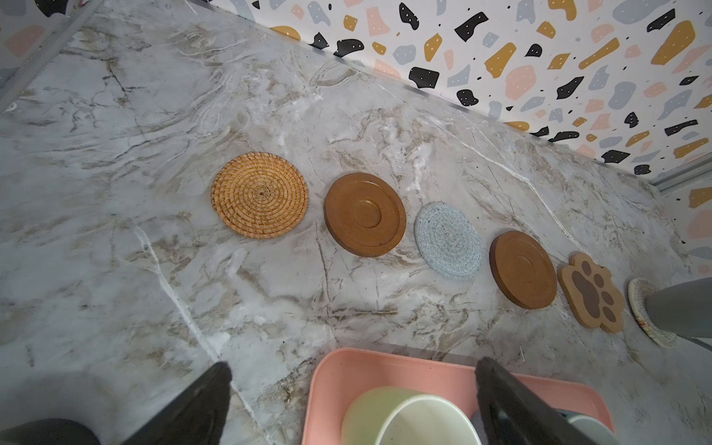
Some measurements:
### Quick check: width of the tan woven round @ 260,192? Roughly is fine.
approximately 0.11 metres

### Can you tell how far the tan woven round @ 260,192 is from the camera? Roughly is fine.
approximately 0.29 metres

